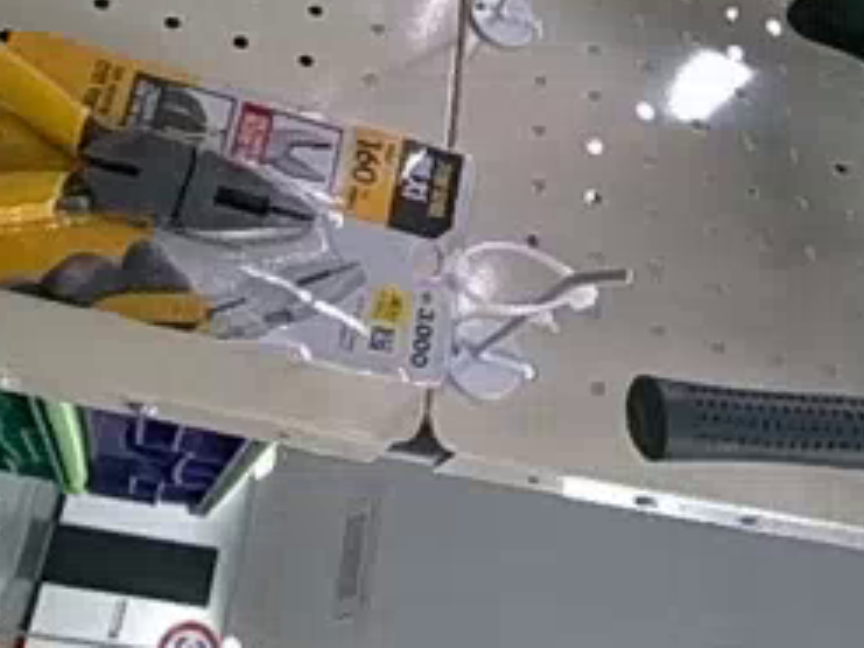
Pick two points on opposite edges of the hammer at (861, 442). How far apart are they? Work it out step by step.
Actual size ≈ 2.2 cm
Edges: (860, 467), (863, 397)
Size in the image = √((863 - 860)² + (467 - 397)²) = 70 px
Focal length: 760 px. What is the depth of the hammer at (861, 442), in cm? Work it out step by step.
Distance from the camera = focal length × actual size / size in the image = 760 × 2.2 / 70 = 23.9 cm
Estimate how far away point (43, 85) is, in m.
0.184
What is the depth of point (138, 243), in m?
0.189
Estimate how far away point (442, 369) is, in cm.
20.3
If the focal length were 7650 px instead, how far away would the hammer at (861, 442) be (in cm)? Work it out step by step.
Distance from the camera = focal length × actual size / size in the image = 7650 × 2.2 / 70 = 240.4 cm
